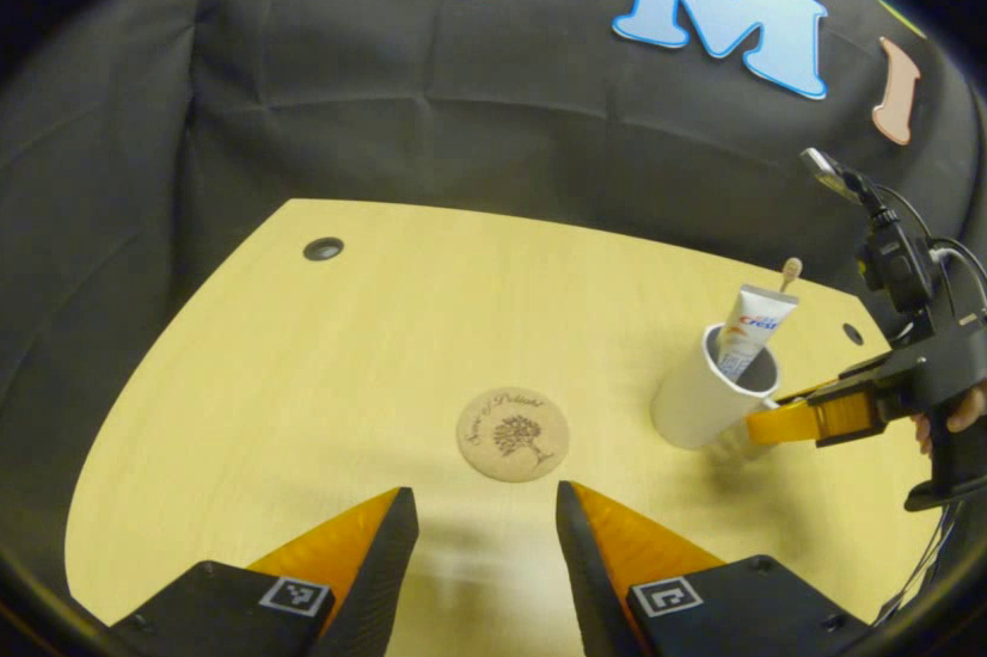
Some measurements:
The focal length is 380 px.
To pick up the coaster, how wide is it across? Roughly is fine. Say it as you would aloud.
eighty-eight millimetres

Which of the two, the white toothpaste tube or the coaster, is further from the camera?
the coaster

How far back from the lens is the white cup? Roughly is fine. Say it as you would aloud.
two hundred fifty-six millimetres

